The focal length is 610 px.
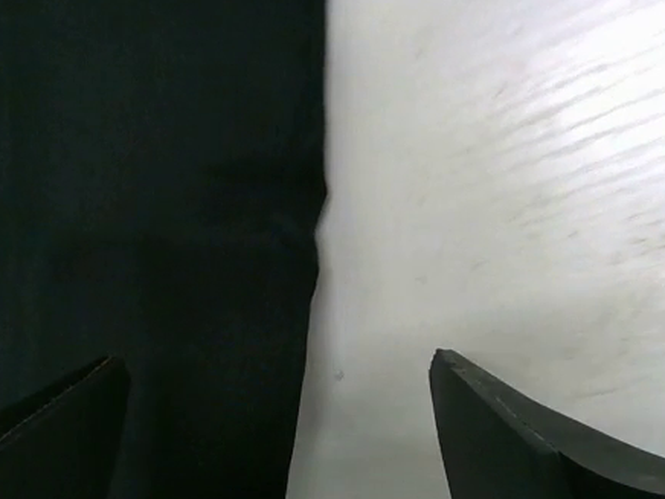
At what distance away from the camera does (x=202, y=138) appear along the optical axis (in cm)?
18.7

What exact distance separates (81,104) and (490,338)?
152mm

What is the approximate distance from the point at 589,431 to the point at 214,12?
155mm

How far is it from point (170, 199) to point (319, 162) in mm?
51

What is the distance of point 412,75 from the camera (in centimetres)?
16.6

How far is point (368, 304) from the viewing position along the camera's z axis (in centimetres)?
17.3

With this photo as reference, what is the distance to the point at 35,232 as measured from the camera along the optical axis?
21.3 cm

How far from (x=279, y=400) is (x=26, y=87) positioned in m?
0.142

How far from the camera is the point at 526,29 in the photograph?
0.508 feet

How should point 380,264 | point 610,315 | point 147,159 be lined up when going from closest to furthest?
point 610,315, point 380,264, point 147,159

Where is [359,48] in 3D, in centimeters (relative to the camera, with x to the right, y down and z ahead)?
(0.7, -5.6, 17.2)

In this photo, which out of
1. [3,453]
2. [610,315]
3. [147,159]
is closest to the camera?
[3,453]

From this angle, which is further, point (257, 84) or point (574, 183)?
point (257, 84)

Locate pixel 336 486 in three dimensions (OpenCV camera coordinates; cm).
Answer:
(0.1, 7.2, 17.8)

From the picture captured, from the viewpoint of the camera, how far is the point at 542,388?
0.155m

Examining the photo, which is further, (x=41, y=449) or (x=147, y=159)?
(x=147, y=159)

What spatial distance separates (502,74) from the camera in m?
0.157

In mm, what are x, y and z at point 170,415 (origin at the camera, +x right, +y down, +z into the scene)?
(-53, 54, 190)

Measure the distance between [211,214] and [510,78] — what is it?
93mm

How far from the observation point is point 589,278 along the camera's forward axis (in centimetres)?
15.0

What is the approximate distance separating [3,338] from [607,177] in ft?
0.700

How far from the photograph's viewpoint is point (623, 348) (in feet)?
0.485

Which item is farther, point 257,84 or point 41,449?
point 257,84
